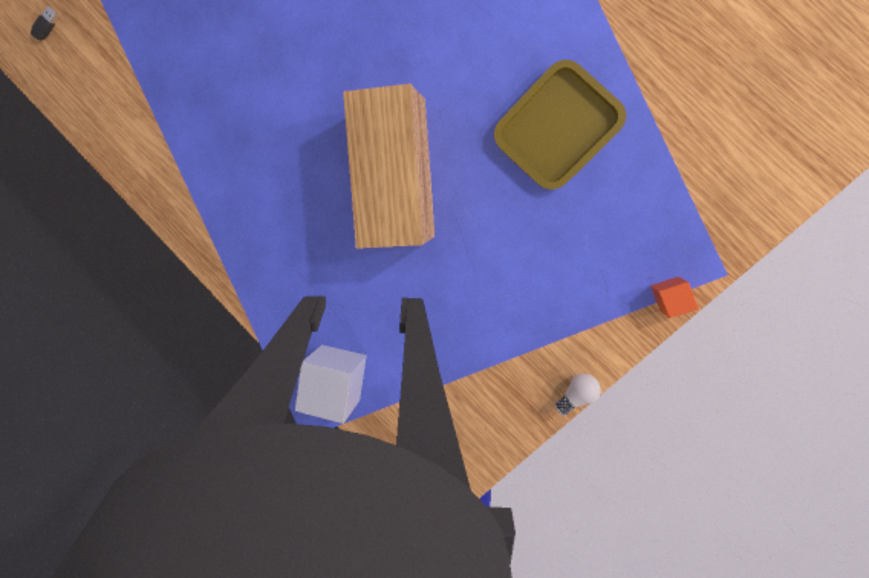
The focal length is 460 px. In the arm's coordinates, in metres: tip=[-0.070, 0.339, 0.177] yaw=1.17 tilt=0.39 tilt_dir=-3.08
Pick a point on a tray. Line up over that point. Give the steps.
Tray: pixel (559, 124)
Where the gripper would land: (445, 236)
Offset right in the picture: about 0.097 m
Offset up in the picture: about 0.101 m
Picture right, in the arm's axes = (cos(yaw), sin(yaw)) = (cos(1.17), sin(1.17)) = (0.390, 0.921)
Picture up, in the arm's axes = (-sin(yaw), cos(yaw)) = (-0.921, 0.390)
Move = offset right * picture right + offset up * picture up = 0.097 * (0.390, 0.921) + 0.101 * (-0.921, 0.390) = (-0.055, 0.129) m
Target = tip + move = (-0.070, 0.339) + (-0.055, 0.129) = (-0.125, 0.468) m
Distance to move = sqrt((-0.055)^2 + 0.129^2) = 0.140 m
Lined up to begin with (within 0.02 m)? 0.140 >= 0.02, so no
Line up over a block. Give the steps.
Block: pixel (389, 165)
Where the gripper would land: (445, 236)
Offset right in the picture: about -0.037 m
Offset up in the picture: about 0.061 m
Picture right, in the arm's axes = (cos(yaw), sin(yaw)) = (cos(1.17), sin(1.17)) = (0.390, 0.921)
Picture up, in the arm's axes = (-sin(yaw), cos(yaw)) = (-0.921, 0.390)
Move = offset right * picture right + offset up * picture up = -0.037 * (0.390, 0.921) + 0.061 * (-0.921, 0.390) = (-0.071, -0.010) m
Target = tip + move = (-0.070, 0.339) + (-0.071, -0.010) = (-0.141, 0.329) m
Distance to move = sqrt((-0.071)^2 + (-0.010)^2) = 0.072 m
Lined up to begin with (within 0.02 m)? 0.072 >= 0.02, so no
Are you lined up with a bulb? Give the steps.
Bulb: pixel (579, 393)
Where the gripper would land: (445, 236)
Offset right in the picture: about 0.121 m
Offset up in the picture: about -0.127 m
Picture right, in the arm's axes = (cos(yaw), sin(yaw)) = (cos(1.17), sin(1.17)) = (0.390, 0.921)
Picture up, in the arm's axes = (-sin(yaw), cos(yaw)) = (-0.921, 0.390)
Move = offset right * picture right + offset up * picture up = 0.121 * (0.390, 0.921) + (-0.127) * (-0.921, 0.390) = (0.164, 0.062) m
Target = tip + move = (-0.070, 0.339) + (0.164, 0.062) = (0.094, 0.401) m
Distance to move = sqrt(0.164^2 + 0.062^2) = 0.175 m
Lined up (within 0.02 m)? 0.175 >= 0.02, so no
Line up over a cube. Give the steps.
Cube: pixel (331, 383)
Where the gripper would land: (445, 236)
Offset right in the picture: about -0.092 m
Offset up in the picture: about -0.129 m
Picture right, in the arm's axes = (cos(yaw), sin(yaw)) = (cos(1.17), sin(1.17)) = (0.390, 0.921)
Picture up, in the arm's axes = (-sin(yaw), cos(yaw)) = (-0.921, 0.390)
Move = offset right * picture right + offset up * picture up = -0.092 * (0.390, 0.921) + (-0.129) * (-0.921, 0.390) = (0.083, -0.135) m
Target = tip + move = (-0.070, 0.339) + (0.083, -0.135) = (0.013, 0.204) m
Distance to move = sqrt(0.083^2 + (-0.135)^2) = 0.158 m
Lined up to begin with (within 0.02 m)? 0.158 >= 0.02, so no
